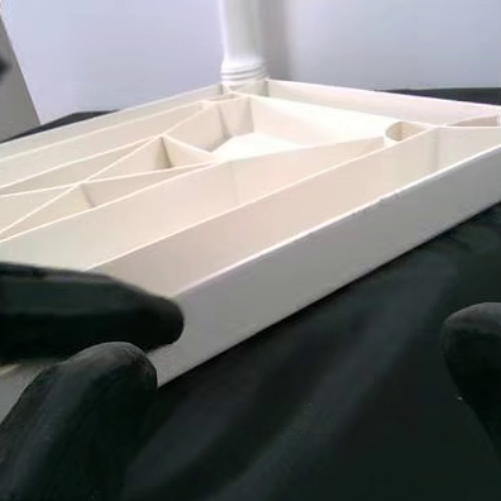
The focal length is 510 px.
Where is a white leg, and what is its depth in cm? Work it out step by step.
Position in the image: (243, 62)
Opposite edges: (222, 43), (259, 41)
Size in the image = sqrt((259 - 222)**2 + (43 - 41)**2) = 37 px
Real size ~ 4.0 cm
Depth = focal length * real size / size in the image = 510 * 4.0 / 37 = 55.1 cm
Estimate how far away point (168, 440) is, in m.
0.204
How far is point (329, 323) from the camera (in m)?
0.247
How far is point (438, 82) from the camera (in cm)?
47.3
